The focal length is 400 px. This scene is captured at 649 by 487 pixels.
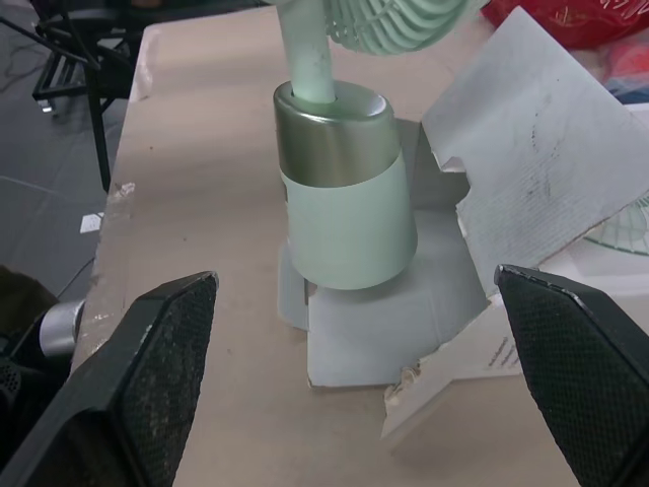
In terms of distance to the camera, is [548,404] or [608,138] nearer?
[548,404]

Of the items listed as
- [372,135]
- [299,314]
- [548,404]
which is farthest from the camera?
[299,314]

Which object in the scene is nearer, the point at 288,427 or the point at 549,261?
the point at 549,261

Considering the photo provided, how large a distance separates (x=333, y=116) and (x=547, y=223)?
97 millimetres

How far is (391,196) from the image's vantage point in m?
0.21

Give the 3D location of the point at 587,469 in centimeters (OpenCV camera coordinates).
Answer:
(4.5, 3.8, 6.8)

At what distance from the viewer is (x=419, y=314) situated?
0.836 ft

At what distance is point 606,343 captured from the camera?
0.06 meters

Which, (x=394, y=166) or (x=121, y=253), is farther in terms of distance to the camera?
(x=121, y=253)

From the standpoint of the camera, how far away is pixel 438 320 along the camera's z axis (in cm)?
25.1

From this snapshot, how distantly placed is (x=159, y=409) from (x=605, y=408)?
0.07 metres

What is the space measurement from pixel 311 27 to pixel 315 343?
17.2 cm

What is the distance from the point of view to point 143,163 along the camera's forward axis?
38.2 centimetres

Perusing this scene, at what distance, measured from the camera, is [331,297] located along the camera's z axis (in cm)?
26.7

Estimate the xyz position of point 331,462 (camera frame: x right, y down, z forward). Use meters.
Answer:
(0.002, 0.111, 0.204)

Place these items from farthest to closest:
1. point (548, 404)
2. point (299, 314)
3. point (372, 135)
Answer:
point (299, 314), point (372, 135), point (548, 404)

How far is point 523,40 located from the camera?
0.17m

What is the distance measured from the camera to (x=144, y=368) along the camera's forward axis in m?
0.06

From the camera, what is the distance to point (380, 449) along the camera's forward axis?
0.21 meters

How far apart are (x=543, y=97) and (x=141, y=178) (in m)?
0.33

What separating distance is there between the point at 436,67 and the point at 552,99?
34.0 cm

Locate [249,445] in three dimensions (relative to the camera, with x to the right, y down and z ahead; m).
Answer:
(-0.041, 0.106, 0.210)

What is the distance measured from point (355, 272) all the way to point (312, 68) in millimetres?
105
